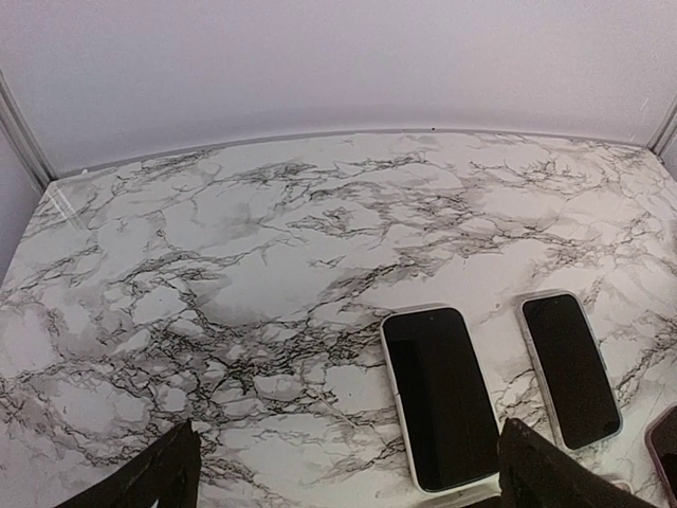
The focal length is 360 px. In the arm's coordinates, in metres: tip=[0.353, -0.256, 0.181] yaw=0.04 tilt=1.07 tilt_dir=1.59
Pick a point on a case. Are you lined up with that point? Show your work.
Case: pixel (536, 295)
Where the gripper would land if it went straight down: (342, 473)
Error right in the picture ≈ 0.188 m
Error up in the picture ≈ 0.144 m
Picture right, in the arm's axes = (cos(yaw), sin(yaw)) = (cos(0.04), sin(0.04)) = (0.999, 0.040)
Picture up, in the arm's axes = (-sin(yaw), cos(yaw)) = (-0.040, 0.999)
Move = error right × picture right + error up × picture up = 0.188 × (0.999, 0.040) + 0.144 × (-0.040, 0.999) = (0.182, 0.151) m
Goal = tip + move = (0.353, -0.256) + (0.182, 0.151) = (0.535, -0.105) m
Distance to move = √(0.182² + 0.151²) = 0.236 m
Lined up (within 0.02 m)? 0.236 ≥ 0.02, so no
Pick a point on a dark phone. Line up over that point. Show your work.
Dark phone: pixel (452, 431)
Where the gripper would land if it went straight down: (342, 473)
Error right in the picture ≈ 0.082 m
Error up in the picture ≈ 0.027 m
Picture right, in the arm's axes = (cos(yaw), sin(yaw)) = (cos(0.04), sin(0.04)) = (0.999, 0.040)
Picture up, in the arm's axes = (-sin(yaw), cos(yaw)) = (-0.040, 0.999)
Move = error right × picture right + error up × picture up = 0.082 × (0.999, 0.040) + 0.027 × (-0.040, 0.999) = (0.081, 0.030) m
Goal = tip + move = (0.353, -0.256) + (0.081, 0.030) = (0.434, -0.226) m
Distance to move = √(0.081² + 0.030²) = 0.086 m
Lined up to begin with (within 0.02 m)? 0.086 ≥ 0.02, so no
